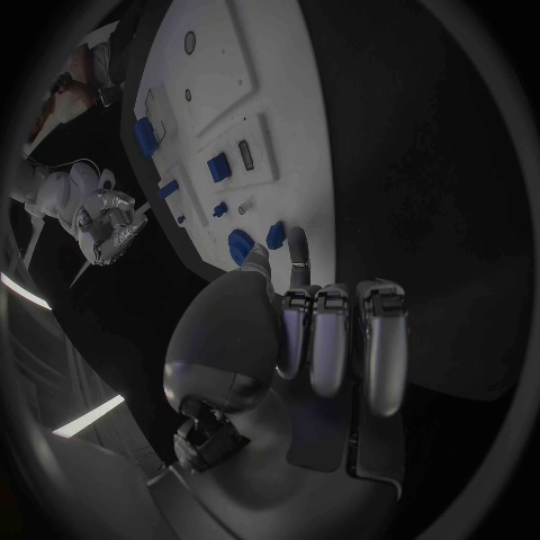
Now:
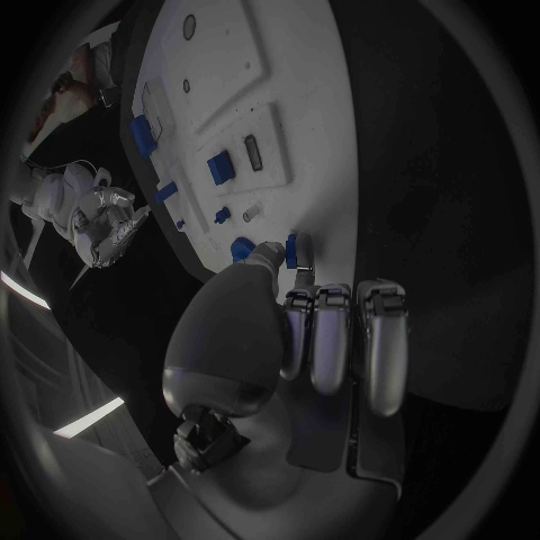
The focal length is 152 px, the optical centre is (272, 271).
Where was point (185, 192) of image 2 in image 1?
[185, 190]
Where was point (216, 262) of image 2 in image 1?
[214, 254]
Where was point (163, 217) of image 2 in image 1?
[164, 214]
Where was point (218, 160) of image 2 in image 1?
[217, 161]
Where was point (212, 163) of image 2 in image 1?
[211, 164]
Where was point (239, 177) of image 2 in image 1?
[234, 175]
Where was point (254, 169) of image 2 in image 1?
[247, 169]
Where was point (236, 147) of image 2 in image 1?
[232, 150]
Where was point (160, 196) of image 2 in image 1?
[161, 193]
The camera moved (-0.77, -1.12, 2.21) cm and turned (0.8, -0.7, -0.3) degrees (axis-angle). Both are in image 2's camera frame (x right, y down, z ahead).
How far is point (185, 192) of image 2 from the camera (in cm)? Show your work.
Same point in image 1: (185, 190)
Lens distortion: too large to triangulate
Depth by eye ≈ 20.5 cm
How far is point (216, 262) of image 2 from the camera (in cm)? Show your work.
Same point in image 1: (214, 254)
Lens distortion: small
Corrected for the turn = (214, 254) rotated by (-0.8, 0.7, 0.3) degrees = (216, 256)
Disparity in y = 256 - 262 = -6 px, too small to triangulate
Depth by eye ≈ 32.5 cm
